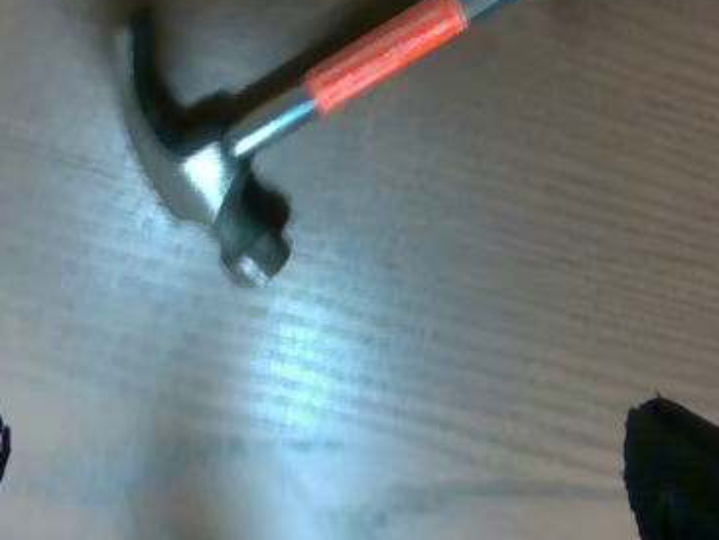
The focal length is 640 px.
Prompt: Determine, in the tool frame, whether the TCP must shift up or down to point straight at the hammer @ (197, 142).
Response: up

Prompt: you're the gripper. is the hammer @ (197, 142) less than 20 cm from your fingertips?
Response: yes

